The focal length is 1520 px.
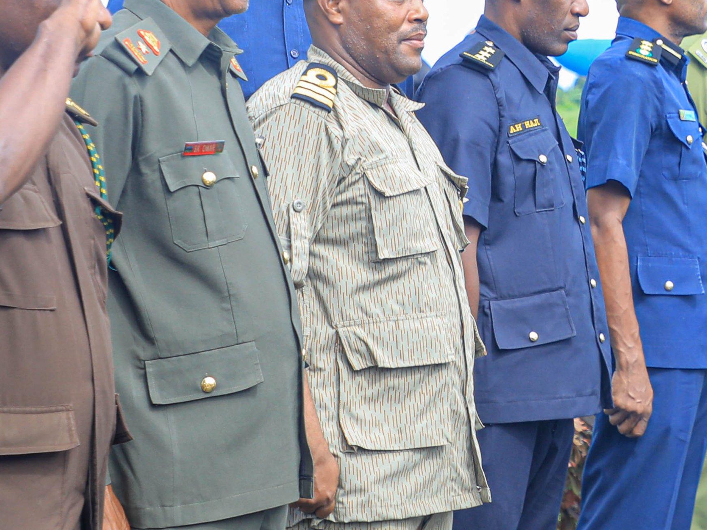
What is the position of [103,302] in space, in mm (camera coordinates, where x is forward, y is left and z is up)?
(2660, 421, -63)

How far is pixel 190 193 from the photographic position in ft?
9.67

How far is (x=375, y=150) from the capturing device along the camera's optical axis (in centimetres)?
343

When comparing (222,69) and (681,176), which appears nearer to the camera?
(222,69)

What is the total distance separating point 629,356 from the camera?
4.26 metres

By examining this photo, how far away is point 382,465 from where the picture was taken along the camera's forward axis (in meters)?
3.33

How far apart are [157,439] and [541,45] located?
1860 mm

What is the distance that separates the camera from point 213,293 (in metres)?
2.95

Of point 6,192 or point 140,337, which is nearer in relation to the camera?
point 6,192

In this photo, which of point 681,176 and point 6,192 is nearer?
point 6,192

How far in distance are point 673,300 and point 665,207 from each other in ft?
0.94

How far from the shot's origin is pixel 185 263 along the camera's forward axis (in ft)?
9.64

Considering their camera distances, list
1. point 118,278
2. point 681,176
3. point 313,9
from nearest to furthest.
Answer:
1. point 118,278
2. point 313,9
3. point 681,176

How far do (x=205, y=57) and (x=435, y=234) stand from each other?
70cm

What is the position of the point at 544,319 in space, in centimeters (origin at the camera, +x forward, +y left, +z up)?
(391, -49, -14)

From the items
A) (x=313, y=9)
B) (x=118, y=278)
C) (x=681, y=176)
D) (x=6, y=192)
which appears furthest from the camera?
(x=681, y=176)

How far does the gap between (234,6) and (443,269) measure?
2.50 ft

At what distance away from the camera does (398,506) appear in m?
3.34

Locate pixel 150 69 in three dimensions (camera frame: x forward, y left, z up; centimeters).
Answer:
(298, 39, 38)

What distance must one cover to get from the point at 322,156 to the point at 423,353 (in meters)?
0.49

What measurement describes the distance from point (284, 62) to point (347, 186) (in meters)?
1.11

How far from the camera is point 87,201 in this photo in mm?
2684

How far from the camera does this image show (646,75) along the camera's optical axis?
453 cm
